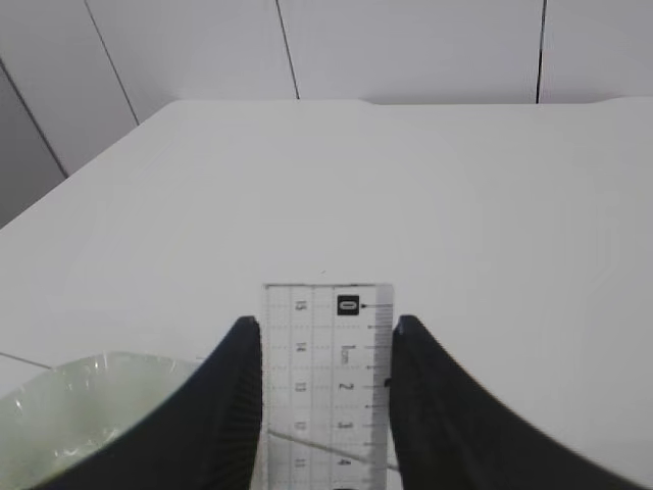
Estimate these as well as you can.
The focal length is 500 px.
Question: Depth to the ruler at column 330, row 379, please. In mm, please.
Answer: Around 117 mm.

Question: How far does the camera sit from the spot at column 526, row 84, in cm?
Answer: I'd say 75.3 cm.

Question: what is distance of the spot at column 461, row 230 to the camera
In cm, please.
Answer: About 54.9 cm from the camera.

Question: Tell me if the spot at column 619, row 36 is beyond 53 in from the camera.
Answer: nope

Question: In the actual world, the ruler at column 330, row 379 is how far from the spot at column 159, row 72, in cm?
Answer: ~102.3 cm

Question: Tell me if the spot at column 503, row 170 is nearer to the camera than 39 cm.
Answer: nope

